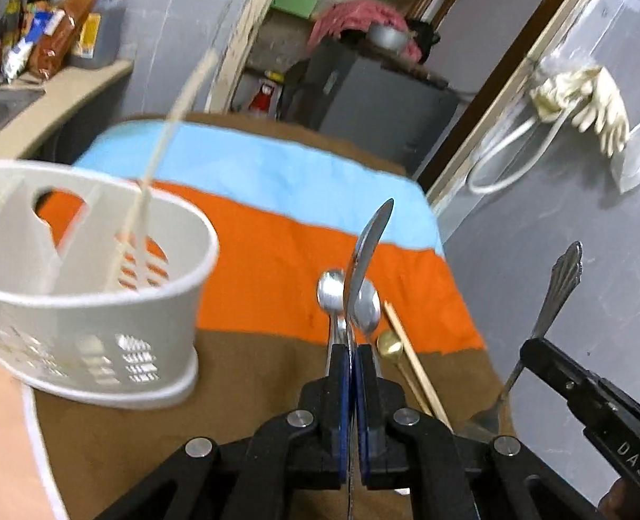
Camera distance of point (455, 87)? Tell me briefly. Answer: Looking through the camera, point (455, 87) is about 1194 mm away.
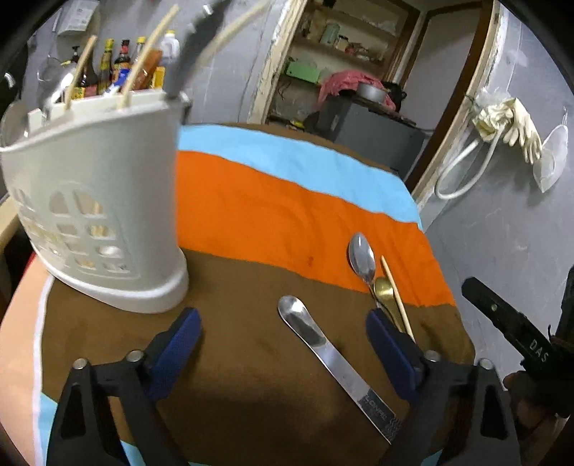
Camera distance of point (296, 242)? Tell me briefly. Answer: Looking through the camera, point (296, 242) is about 218 mm away.
